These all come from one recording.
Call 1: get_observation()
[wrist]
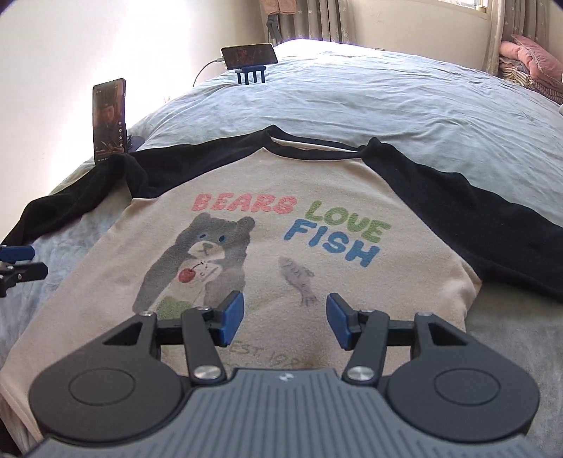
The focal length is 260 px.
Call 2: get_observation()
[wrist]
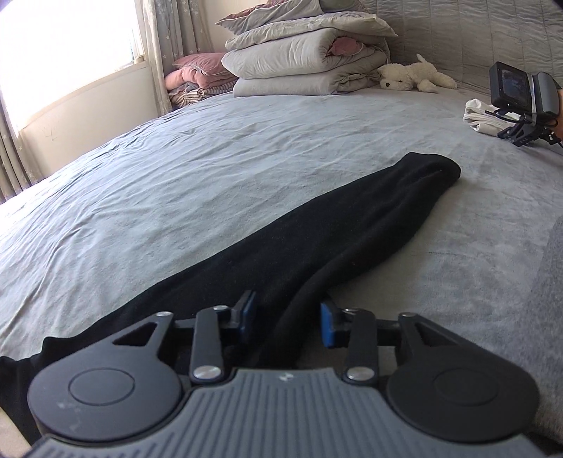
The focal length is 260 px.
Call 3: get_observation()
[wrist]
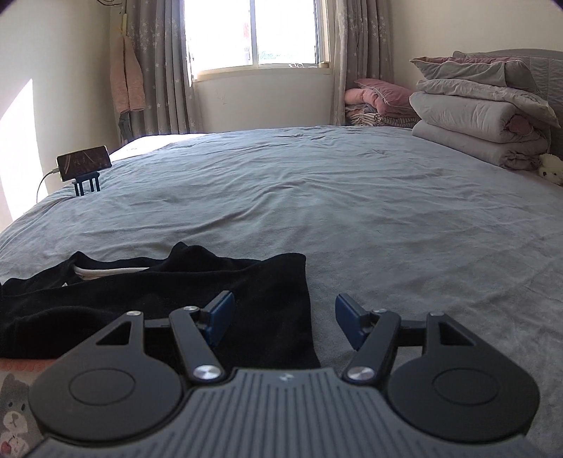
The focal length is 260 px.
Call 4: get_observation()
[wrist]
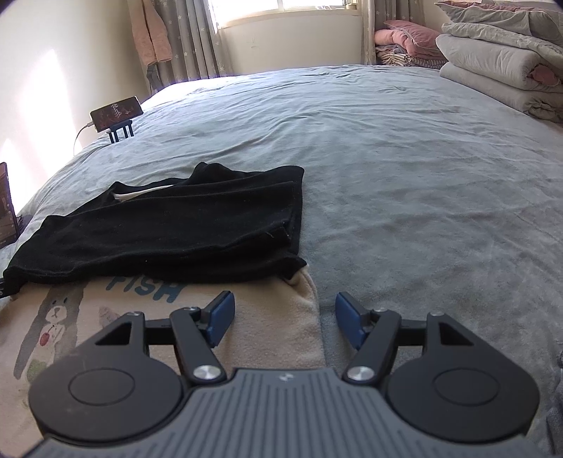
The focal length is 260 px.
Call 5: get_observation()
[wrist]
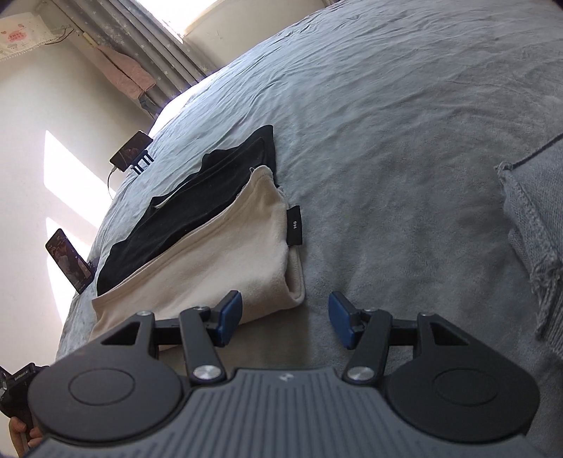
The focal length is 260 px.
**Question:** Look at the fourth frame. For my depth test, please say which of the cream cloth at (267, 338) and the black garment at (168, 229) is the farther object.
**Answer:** black garment

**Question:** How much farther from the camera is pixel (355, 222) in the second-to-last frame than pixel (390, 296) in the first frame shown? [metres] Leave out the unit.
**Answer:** 0.037

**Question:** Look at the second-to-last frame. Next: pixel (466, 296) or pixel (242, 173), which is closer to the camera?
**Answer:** pixel (466, 296)

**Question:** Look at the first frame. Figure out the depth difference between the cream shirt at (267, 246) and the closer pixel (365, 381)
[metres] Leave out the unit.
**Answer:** 0.174

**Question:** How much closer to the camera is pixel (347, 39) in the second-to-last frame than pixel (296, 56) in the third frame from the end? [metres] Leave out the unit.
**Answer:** 0.307

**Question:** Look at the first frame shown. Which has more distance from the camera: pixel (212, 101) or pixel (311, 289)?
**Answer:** pixel (212, 101)

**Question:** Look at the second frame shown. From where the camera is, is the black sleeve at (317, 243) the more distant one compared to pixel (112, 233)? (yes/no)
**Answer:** no

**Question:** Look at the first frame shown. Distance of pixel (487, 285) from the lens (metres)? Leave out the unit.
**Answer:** 0.168

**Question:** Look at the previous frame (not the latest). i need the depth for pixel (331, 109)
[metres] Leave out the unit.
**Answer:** 0.490

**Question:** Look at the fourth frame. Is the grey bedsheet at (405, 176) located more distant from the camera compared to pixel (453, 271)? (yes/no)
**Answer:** yes

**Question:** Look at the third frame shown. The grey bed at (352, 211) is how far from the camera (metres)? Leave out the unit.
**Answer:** 0.356

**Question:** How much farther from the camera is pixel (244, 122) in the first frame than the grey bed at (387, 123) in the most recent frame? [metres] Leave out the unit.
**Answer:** 0.196

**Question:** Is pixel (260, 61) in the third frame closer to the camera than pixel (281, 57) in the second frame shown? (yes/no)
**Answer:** no

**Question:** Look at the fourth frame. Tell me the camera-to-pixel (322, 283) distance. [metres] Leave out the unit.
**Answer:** 0.173

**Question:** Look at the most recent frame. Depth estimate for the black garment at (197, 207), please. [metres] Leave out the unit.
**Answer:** 0.331

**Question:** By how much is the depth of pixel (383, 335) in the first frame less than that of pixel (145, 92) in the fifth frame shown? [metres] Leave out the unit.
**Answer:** 1.744

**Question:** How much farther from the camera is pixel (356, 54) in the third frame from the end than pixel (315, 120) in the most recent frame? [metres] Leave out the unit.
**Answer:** 1.629

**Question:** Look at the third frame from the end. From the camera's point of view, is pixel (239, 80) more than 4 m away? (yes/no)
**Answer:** no

